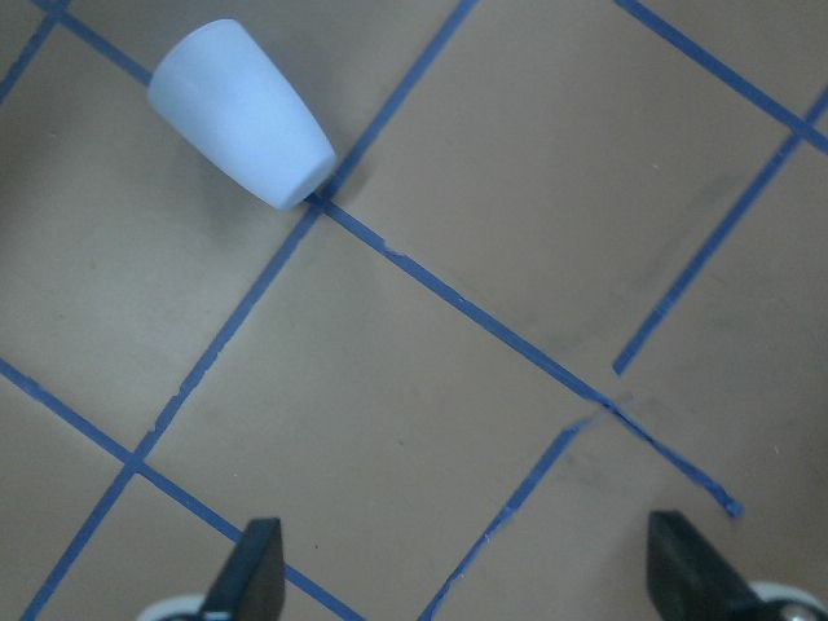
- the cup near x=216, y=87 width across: 6.9 cm.
